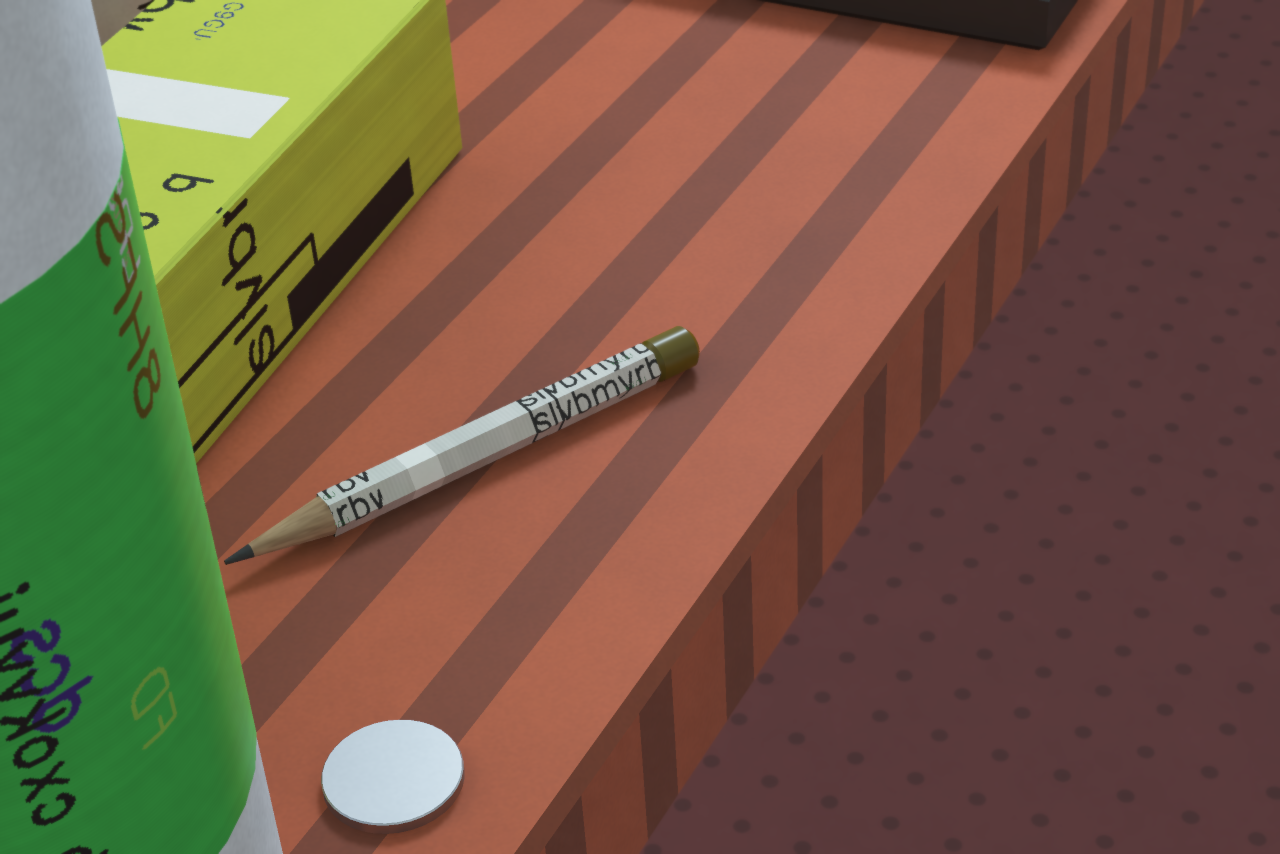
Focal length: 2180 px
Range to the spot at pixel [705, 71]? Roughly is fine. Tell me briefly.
About 44 cm from the camera.
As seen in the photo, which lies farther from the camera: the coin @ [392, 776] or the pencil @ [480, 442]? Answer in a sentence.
The pencil, it's more distant.
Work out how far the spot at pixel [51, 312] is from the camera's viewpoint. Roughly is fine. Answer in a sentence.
It's about 18 cm away.
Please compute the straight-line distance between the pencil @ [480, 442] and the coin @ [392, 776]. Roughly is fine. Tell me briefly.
About 7 cm, straight-line.
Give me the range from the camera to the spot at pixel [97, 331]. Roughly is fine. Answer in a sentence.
It's 19 cm away.
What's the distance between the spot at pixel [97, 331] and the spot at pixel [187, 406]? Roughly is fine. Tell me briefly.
About 15 cm.
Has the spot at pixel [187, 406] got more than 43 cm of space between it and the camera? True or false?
false
